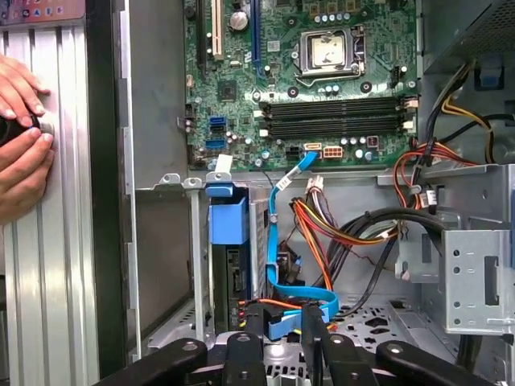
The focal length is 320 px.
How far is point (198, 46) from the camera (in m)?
0.357
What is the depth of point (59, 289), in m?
0.418
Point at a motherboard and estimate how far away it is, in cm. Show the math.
Location: (290, 78)
Edge pixels: (186, 85), (417, 85)
Apparent size = 417 − 186 = 231 px
Real size ≈ 24.7 cm
Depth = focal length × real size ÷ apparent size = 320 × 24.7 ÷ 231 = 34.2 cm
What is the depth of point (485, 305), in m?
0.184
